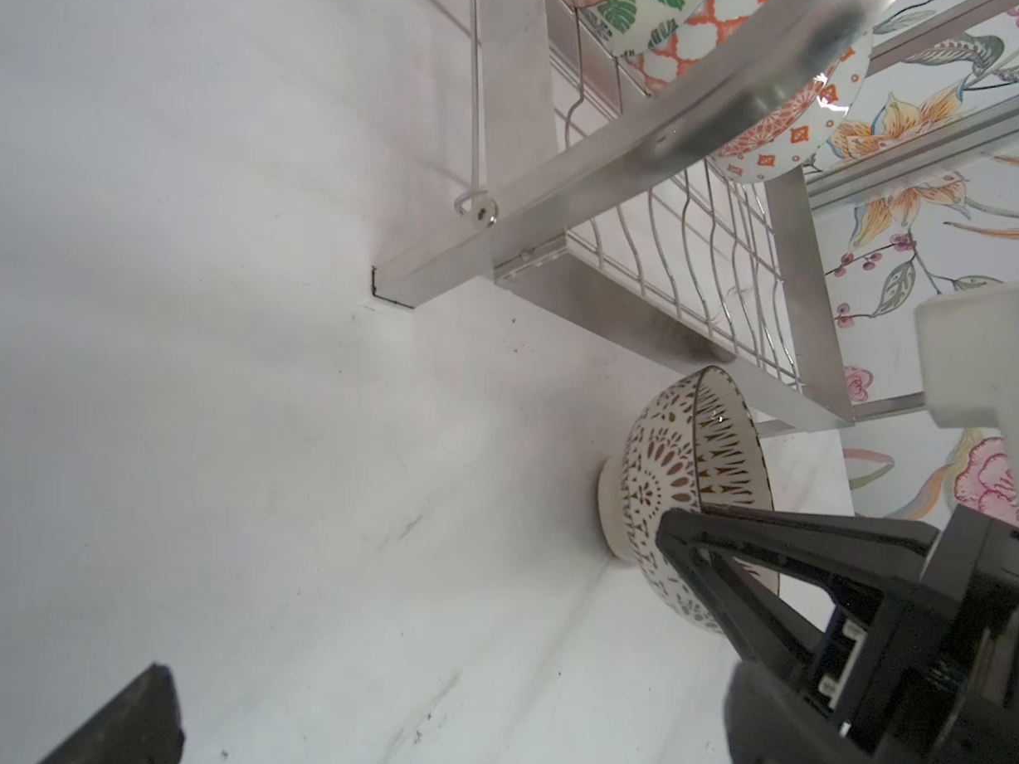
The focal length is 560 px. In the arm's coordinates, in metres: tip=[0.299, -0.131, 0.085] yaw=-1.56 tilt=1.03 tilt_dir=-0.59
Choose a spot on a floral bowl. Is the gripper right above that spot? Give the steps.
Floral bowl: at (692, 461)
Spot straight below the gripper: (243, 658)
Gap right in the picture ~ 0.144 m
Gap up in the picture ~ 0.057 m
Picture right, in the arm's axes = (cos(yaw), sin(yaw)) = (cos(-1.56), sin(-1.56)) = (0.011, -1.000)
Picture up, in the arm's axes = (-sin(yaw), cos(yaw)) = (1.000, 0.011)
Move = gap right * picture right + gap up * picture up = 0.144 * (0.011, -1.000) + 0.057 * (1.000, 0.011) = (0.059, -0.143) m
New position = tip + move = (0.299, -0.131) + (0.059, -0.143) = (0.358, -0.274) m
Length of the move = sqrt(0.059**2 + (-0.143)**2) = 0.155 m
Lined up (within 0.02 m)? 0.155 >= 0.02, so no
